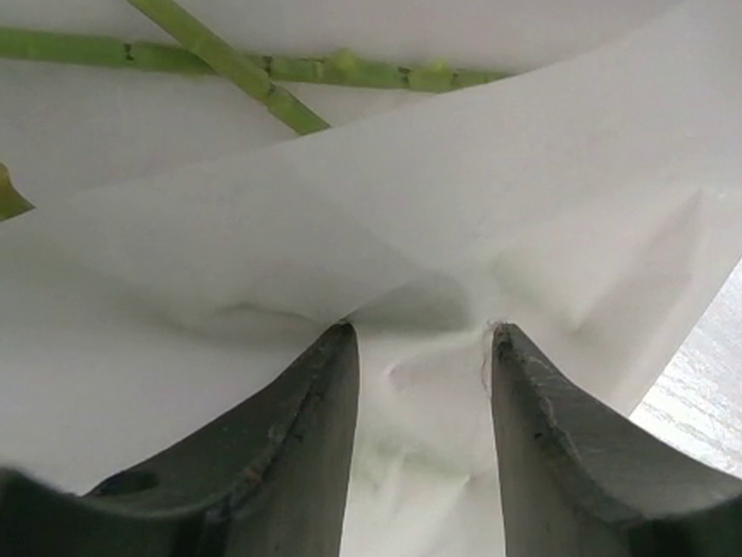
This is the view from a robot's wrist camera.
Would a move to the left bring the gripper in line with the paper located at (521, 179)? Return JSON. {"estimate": false}
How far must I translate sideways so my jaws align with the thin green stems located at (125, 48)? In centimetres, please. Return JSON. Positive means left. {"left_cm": 4.6}
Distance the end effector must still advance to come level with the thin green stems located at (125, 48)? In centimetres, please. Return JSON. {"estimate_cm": 1.8}
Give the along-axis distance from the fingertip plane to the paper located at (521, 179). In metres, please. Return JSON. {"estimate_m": 0.025}
